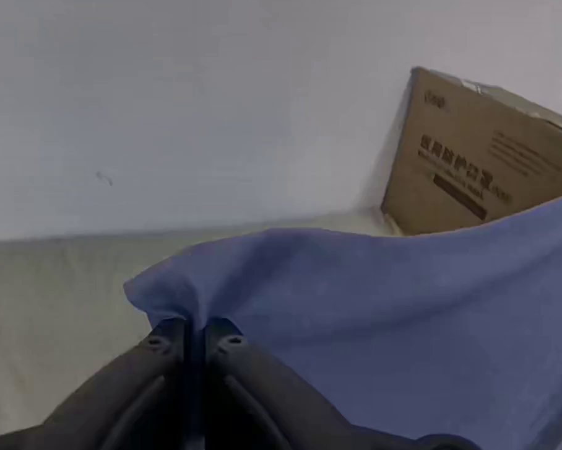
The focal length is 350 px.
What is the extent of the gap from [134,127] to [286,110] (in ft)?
1.324

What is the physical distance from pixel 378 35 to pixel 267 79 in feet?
1.227

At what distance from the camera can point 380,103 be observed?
1.037 meters

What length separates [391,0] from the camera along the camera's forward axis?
0.864m

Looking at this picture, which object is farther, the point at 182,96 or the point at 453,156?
the point at 453,156

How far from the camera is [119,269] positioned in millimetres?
789

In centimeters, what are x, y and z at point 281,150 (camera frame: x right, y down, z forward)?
(0.6, -20.5, 97.5)

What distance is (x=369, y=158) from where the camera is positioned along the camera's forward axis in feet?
3.715

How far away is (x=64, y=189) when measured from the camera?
0.770 metres

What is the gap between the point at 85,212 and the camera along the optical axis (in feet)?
2.713

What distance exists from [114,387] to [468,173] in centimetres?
104.4

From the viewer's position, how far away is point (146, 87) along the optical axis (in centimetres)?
72.7

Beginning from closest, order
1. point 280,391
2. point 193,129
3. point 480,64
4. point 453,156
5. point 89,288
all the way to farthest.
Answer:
point 280,391 < point 89,288 < point 193,129 < point 453,156 < point 480,64

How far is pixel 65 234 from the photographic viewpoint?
83.7 centimetres

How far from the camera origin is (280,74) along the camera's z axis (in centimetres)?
84.9

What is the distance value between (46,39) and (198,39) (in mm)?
354

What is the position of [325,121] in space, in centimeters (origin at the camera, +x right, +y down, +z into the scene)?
(13.6, -29.0, 98.5)

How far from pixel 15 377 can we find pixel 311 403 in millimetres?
675

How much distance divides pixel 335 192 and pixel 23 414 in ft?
3.360

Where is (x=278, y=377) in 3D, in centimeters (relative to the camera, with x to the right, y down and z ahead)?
(0.1, 3.7, 8.3)

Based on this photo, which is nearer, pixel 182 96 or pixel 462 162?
pixel 182 96

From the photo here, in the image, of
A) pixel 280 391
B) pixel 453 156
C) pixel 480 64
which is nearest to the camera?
pixel 280 391
